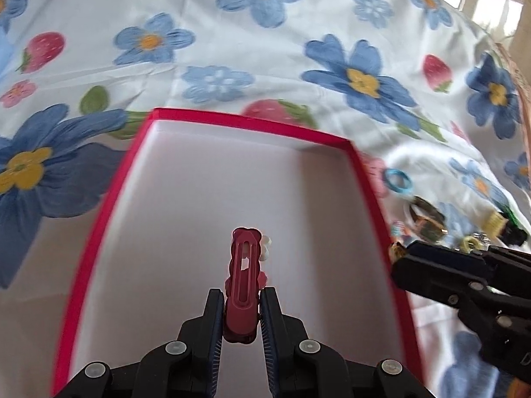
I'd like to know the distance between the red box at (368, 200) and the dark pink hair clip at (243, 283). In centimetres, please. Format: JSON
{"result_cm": 16}
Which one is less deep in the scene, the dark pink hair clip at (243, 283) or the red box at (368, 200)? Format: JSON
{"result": "dark pink hair clip"}
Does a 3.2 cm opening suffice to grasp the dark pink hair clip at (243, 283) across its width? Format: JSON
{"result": true}
